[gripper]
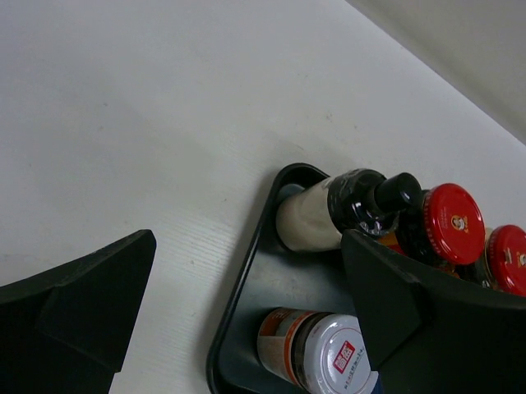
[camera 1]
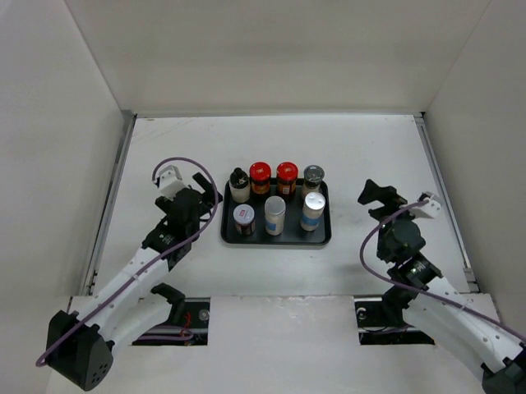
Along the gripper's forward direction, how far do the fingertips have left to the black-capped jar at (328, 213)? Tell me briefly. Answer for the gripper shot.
The approach depth from the fingertips to the black-capped jar at (328, 213) is about 7.5 centimeters.
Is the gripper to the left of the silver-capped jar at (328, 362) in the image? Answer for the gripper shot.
Yes
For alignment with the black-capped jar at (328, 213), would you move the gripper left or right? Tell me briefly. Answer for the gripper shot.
To grasp the black-capped jar at (328, 213), the jaws have to slide right.
